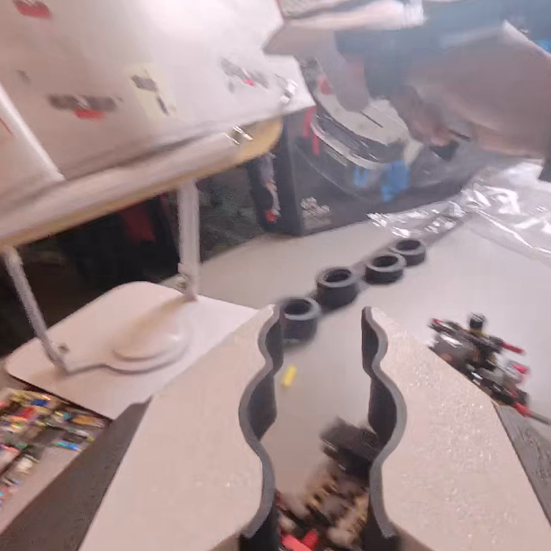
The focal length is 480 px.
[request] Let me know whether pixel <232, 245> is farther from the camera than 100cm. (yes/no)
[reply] No.
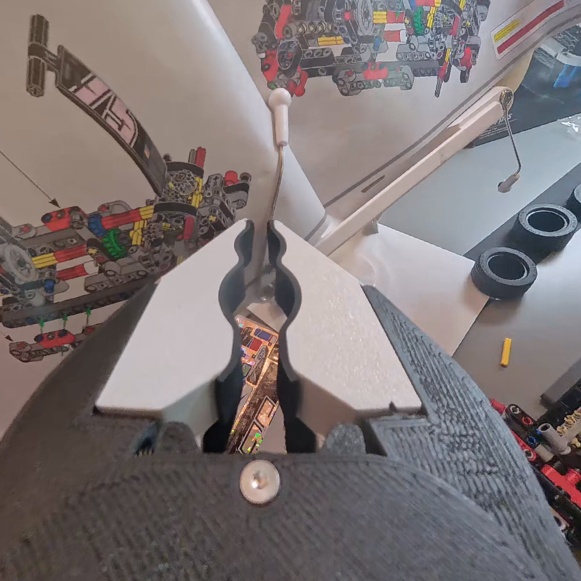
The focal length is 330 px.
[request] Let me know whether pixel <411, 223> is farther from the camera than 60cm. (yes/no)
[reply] No.
